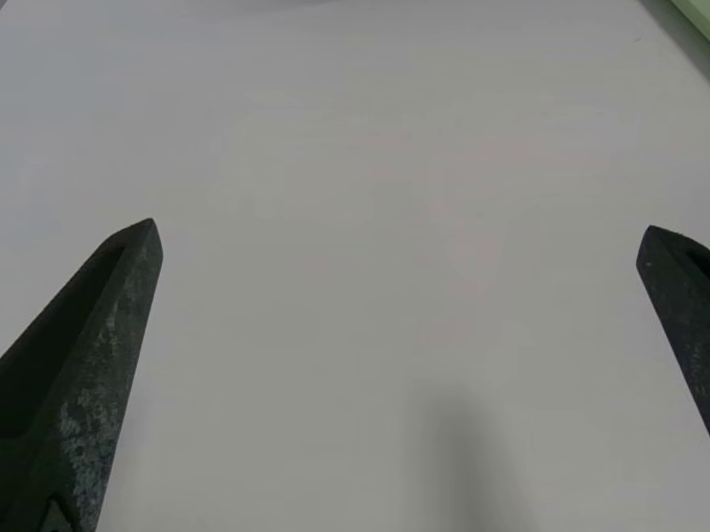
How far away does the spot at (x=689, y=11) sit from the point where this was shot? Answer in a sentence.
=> The spot at (x=689, y=11) sits about 315 mm away.
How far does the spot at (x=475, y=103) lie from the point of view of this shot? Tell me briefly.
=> About 302 mm from the camera.
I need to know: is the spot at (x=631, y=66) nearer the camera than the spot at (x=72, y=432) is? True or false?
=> False.
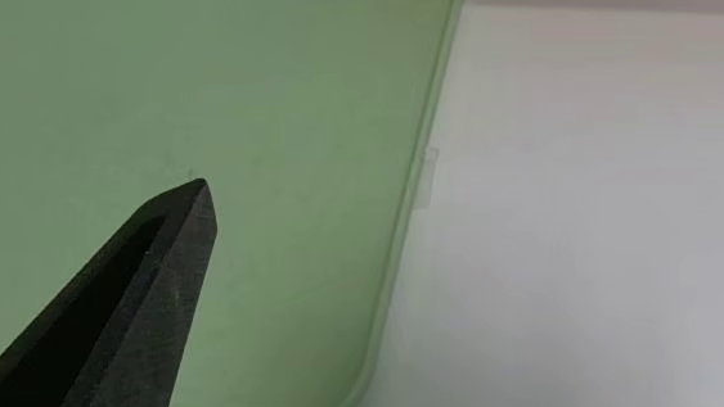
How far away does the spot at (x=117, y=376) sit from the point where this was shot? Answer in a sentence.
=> The spot at (x=117, y=376) sits about 88 mm away.
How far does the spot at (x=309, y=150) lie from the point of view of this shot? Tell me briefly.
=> About 383 mm from the camera.
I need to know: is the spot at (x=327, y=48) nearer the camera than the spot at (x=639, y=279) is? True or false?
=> False.
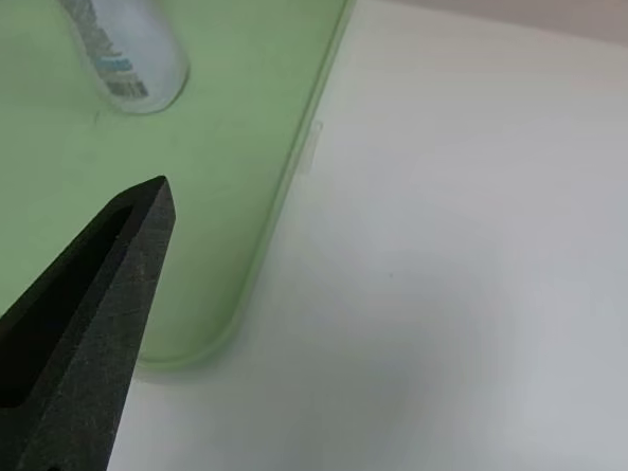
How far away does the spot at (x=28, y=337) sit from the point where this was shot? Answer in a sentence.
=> The spot at (x=28, y=337) sits about 87 mm away.
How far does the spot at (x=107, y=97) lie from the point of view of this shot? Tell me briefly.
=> About 347 mm from the camera.
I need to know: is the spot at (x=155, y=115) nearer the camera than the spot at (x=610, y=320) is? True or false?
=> False.
